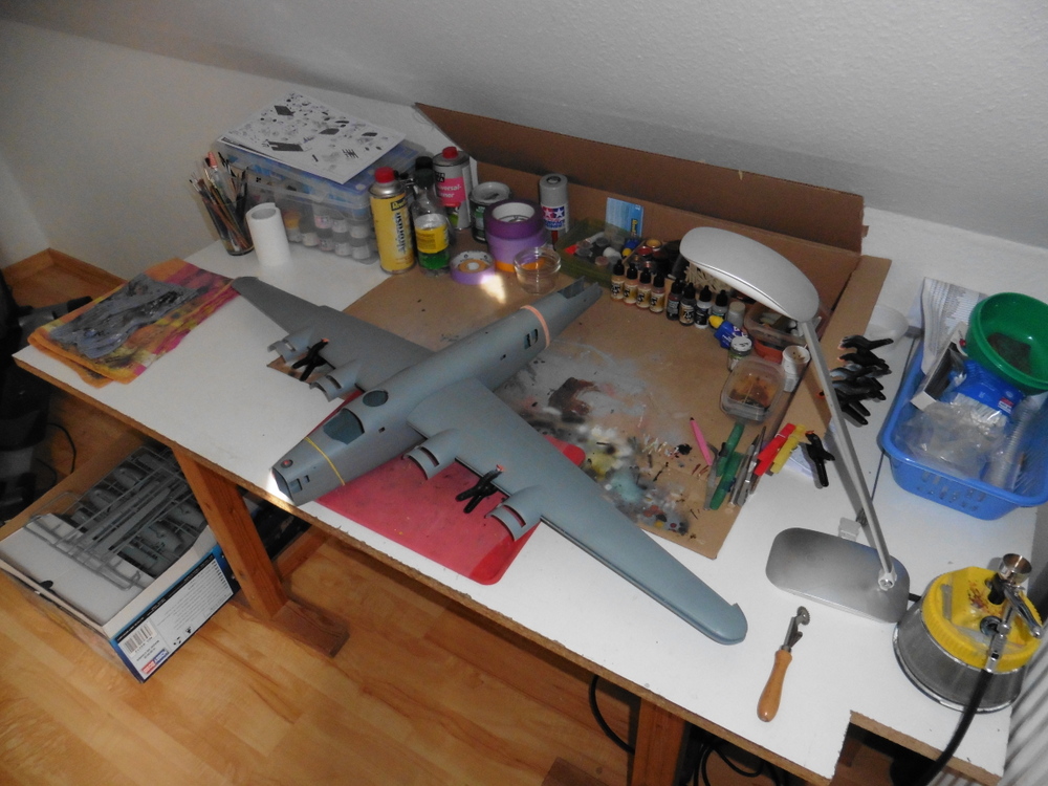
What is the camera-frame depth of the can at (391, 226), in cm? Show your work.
Opposite edges: (384, 166), (399, 273)
Real span across the view ~ 20.8 cm
Span in the image = sqrt((399 - 384)**2 + (273 - 166)**2) = 108 px
Focal length ~ 730 px
Distance from the camera = focal length * real span / span in the image = 730 * 20.8 / 108 = 140.6 cm
